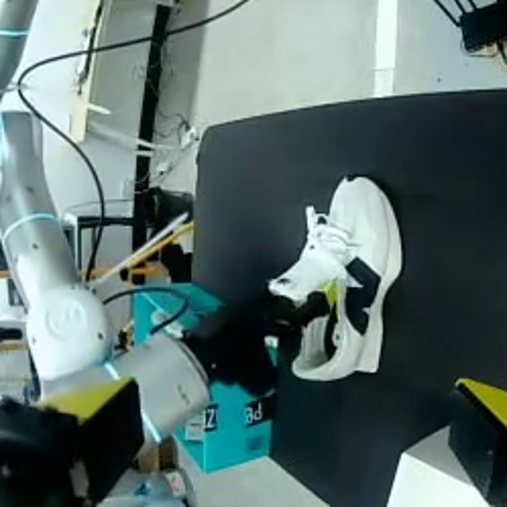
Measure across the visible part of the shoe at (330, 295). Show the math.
Actual size ≈ 28.3 cm
Edge pixels: (311, 380), (358, 178)
Apparent size = √((358 - 311)² + (380 - 178)²) = 207 px
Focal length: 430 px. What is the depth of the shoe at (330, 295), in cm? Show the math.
Distance = focal length · actual size / apparent size = 430 · 28.3 / 207 = 58.8 cm
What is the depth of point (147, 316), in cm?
101.9
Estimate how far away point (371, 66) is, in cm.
159.4
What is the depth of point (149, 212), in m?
2.862
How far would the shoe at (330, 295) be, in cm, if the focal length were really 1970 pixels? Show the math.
Distance = focal length · actual size / apparent size = 1970 · 28.3 / 207 = 269.3 cm
